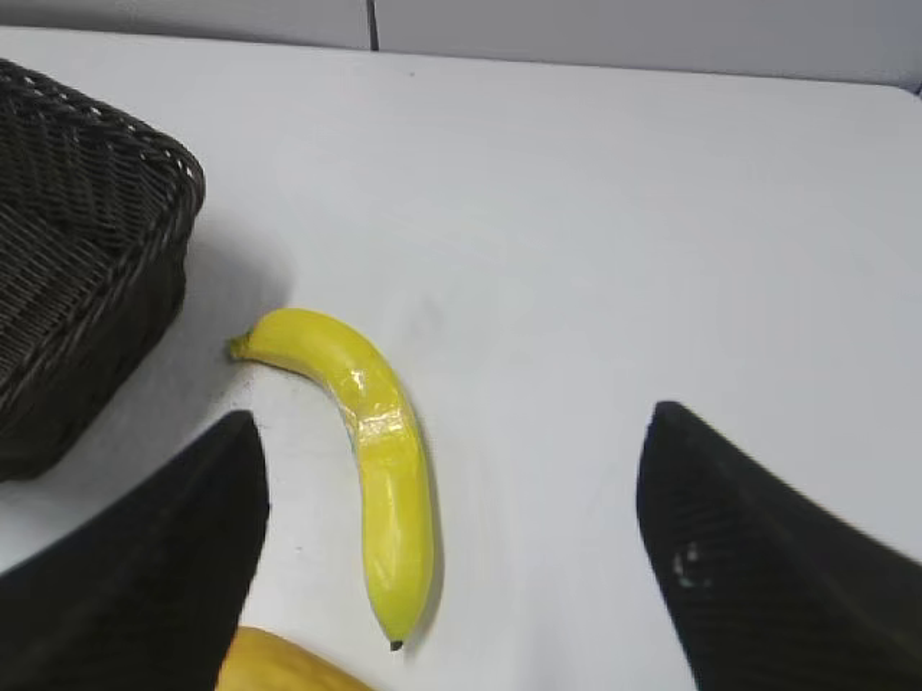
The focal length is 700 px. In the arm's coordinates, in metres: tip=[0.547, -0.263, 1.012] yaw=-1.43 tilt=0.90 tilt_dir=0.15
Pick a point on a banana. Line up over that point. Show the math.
Banana: at (378, 461)
Where the gripper would land: (450, 602)
Gap right in the image ≈ -0.033 m
Gap up in the image ≈ 0.055 m
Image right, in the arm's axes = (cos(yaw), sin(yaw)) = (cos(-1.43), sin(-1.43)) = (0.140, -0.990)
Image up, in the arm's axes = (-sin(yaw), cos(yaw)) = (0.990, 0.140)
Move = gap right · image right + gap up · image up = -0.033 · (0.140, -0.990) + 0.055 · (0.990, 0.140) = (0.050, 0.040) m
Target = tip + move = (0.547, -0.263) + (0.050, 0.040) = (0.597, -0.223) m
Length of the move = √(0.050² + 0.040²) = 0.064 m
Lined up already (within 0.02 m)? 0.064 ≥ 0.02, so no
